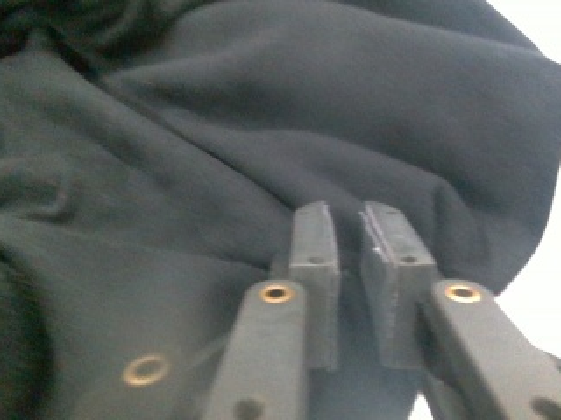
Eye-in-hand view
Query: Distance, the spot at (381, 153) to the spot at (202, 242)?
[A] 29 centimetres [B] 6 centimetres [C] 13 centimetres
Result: B
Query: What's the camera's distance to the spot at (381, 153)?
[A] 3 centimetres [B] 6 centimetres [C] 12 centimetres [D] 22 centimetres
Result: C
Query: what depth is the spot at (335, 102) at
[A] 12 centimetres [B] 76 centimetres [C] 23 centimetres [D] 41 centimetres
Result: A
